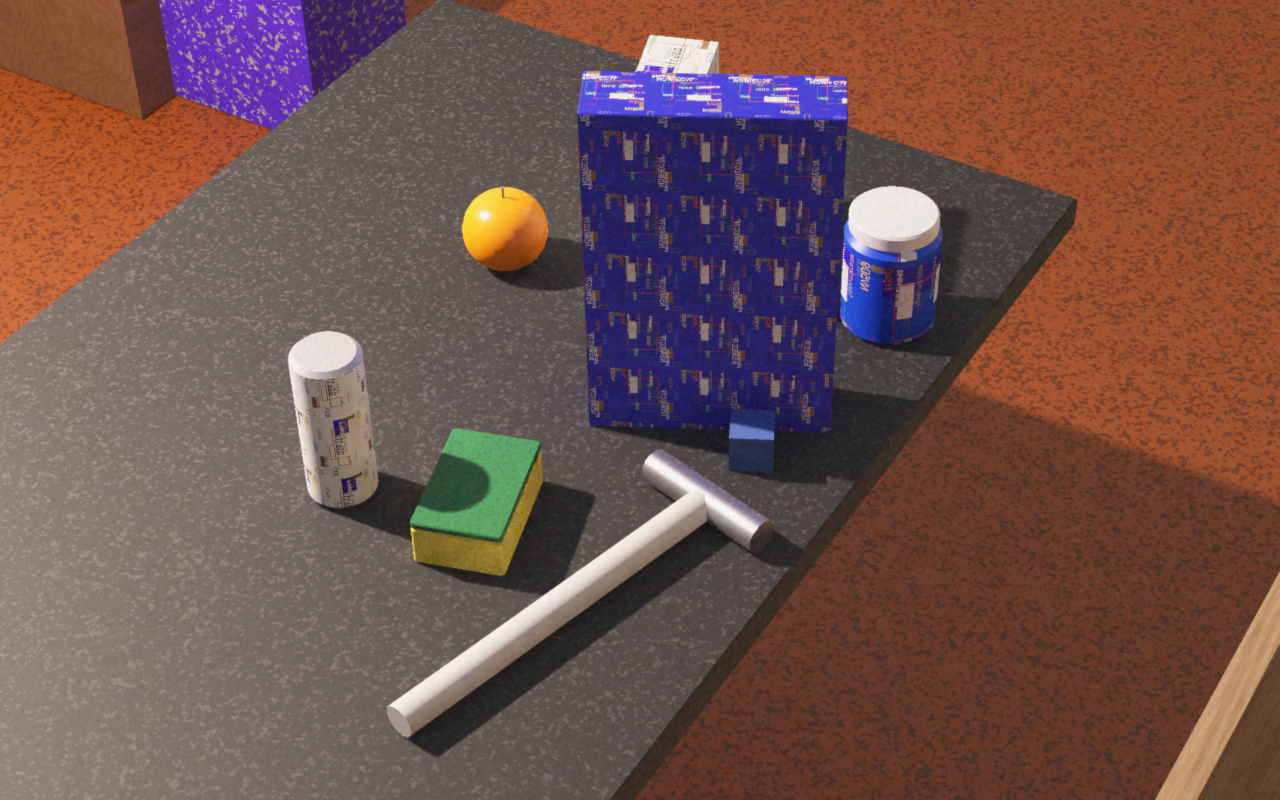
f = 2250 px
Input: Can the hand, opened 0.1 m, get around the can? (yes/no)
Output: yes
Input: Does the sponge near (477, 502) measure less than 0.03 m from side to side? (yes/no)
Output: no
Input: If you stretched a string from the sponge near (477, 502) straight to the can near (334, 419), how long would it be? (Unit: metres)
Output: 0.12
